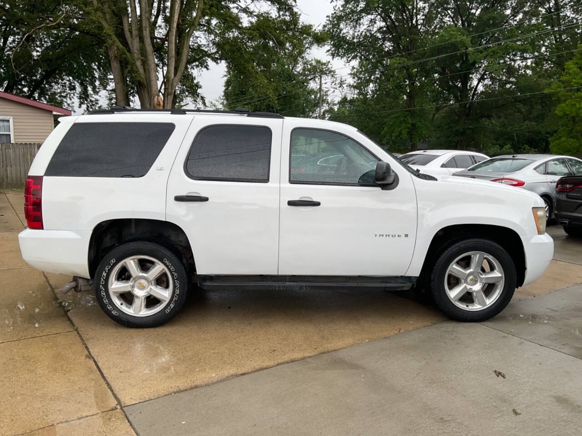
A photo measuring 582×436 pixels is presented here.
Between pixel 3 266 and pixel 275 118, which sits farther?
pixel 3 266

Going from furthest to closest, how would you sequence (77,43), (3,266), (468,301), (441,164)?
(77,43) > (441,164) > (3,266) > (468,301)

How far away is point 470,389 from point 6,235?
8067 millimetres

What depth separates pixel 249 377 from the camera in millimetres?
3385

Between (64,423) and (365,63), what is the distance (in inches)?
1413

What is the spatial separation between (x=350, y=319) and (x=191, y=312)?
1.61 meters

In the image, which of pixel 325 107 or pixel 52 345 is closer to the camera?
pixel 52 345

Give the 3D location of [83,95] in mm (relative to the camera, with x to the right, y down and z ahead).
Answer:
(-13455, -7973, 29969)

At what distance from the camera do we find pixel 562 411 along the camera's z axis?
2959mm

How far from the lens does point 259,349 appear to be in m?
3.86

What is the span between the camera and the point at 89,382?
3.27 m

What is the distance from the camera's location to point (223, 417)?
9.41 ft

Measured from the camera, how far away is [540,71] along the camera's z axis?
3394 centimetres

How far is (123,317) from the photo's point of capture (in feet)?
13.6

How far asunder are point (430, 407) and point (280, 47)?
57.6 feet

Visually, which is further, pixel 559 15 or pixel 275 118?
pixel 559 15

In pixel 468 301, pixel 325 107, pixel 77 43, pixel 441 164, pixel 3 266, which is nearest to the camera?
pixel 468 301

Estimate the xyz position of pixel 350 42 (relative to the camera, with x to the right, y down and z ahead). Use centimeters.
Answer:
(465, -1374, 3625)

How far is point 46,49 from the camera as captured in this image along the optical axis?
22953 mm

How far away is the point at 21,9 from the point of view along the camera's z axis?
1666 centimetres

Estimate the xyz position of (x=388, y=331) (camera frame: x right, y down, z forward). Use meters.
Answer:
(0.91, 1.06, 4.29)

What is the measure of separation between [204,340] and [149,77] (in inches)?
538

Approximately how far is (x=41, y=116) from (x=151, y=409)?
17786mm
